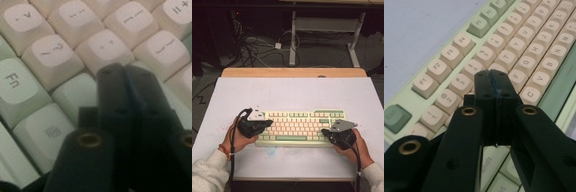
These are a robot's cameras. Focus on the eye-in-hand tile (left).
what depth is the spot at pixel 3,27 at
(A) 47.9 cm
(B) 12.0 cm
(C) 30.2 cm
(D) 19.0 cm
B
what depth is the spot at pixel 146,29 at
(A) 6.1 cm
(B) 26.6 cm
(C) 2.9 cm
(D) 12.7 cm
D
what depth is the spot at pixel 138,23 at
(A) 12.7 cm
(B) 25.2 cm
A
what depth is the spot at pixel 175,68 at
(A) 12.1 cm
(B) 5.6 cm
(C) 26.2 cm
A
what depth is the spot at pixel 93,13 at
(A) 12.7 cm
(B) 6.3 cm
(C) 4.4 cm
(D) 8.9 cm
A
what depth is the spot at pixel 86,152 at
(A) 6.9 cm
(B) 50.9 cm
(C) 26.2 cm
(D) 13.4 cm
A
